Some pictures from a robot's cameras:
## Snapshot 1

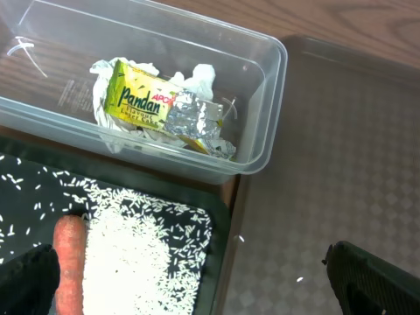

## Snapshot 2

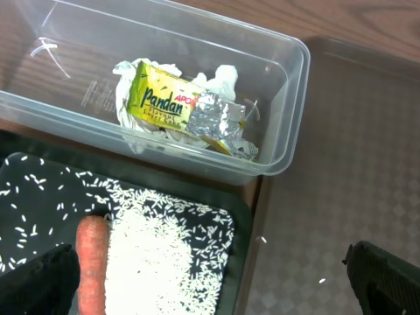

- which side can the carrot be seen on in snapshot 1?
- left
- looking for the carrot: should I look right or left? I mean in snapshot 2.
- left
